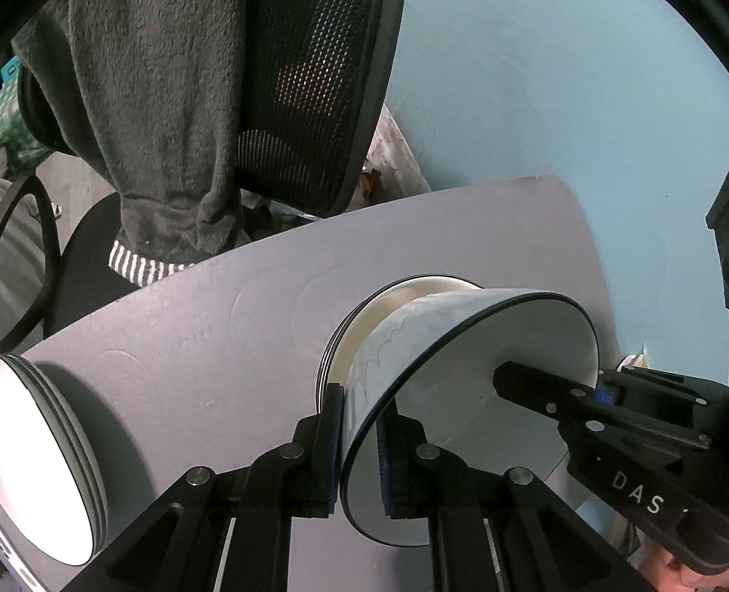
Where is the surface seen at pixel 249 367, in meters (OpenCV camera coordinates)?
(-0.071, 0.044, 0.176)

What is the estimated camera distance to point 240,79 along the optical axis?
182 mm

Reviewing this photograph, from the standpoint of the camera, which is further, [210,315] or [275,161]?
[275,161]

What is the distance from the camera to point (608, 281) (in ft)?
0.862

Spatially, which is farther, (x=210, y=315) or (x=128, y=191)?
(x=128, y=191)

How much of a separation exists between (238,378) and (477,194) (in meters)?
0.228

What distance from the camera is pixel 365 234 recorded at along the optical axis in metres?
0.205

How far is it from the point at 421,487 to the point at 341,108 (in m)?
0.202

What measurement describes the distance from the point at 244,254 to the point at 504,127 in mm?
348

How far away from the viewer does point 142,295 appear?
16.3 cm

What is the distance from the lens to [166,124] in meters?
0.212

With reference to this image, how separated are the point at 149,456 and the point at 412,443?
18.6 centimetres

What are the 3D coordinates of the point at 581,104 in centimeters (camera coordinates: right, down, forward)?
(22.0, -19.9, 20.6)

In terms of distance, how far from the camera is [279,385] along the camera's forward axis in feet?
0.587

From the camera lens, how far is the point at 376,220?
0.209m

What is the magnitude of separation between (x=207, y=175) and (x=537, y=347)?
332mm

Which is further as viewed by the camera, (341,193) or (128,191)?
(128,191)

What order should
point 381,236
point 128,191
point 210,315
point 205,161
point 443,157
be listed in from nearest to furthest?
point 210,315 → point 381,236 → point 205,161 → point 128,191 → point 443,157

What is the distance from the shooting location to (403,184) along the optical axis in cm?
60.9

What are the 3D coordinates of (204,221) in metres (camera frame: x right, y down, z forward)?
(-0.196, -0.095, 0.333)

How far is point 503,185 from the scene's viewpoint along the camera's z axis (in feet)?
0.793

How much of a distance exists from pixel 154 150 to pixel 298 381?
0.922 ft

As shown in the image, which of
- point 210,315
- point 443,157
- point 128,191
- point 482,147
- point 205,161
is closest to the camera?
point 210,315
